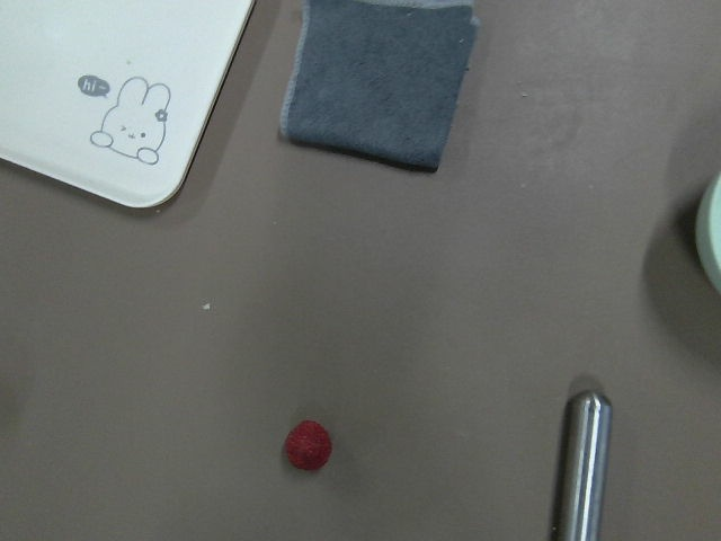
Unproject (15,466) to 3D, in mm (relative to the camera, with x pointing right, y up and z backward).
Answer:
(-261, -149, -390)

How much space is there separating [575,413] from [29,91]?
47.5 centimetres

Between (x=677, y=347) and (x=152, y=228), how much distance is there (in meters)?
0.384

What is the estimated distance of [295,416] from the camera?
14.65 inches

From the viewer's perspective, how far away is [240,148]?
15.53 inches

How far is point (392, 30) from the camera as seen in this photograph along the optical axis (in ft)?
1.249

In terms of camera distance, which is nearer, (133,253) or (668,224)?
(668,224)

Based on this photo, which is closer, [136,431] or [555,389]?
[555,389]

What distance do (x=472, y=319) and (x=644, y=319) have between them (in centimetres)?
11.5

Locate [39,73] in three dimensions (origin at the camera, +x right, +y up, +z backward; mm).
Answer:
(-258, 157, -416)

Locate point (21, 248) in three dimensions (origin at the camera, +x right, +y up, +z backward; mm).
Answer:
(-265, 16, -406)

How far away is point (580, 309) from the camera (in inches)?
14.14

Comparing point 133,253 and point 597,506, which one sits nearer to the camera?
point 597,506

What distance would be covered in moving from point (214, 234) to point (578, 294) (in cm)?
26.5

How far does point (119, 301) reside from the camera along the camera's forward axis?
39.4cm

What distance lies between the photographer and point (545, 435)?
353mm

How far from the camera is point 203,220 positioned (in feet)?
1.288

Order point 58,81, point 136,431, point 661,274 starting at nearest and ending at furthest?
point 661,274, point 136,431, point 58,81

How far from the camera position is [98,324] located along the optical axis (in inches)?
15.51

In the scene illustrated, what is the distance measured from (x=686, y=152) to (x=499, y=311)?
0.560 ft

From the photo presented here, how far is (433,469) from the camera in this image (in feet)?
1.178

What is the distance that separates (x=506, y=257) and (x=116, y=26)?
0.352 meters

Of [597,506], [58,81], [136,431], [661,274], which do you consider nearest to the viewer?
[597,506]
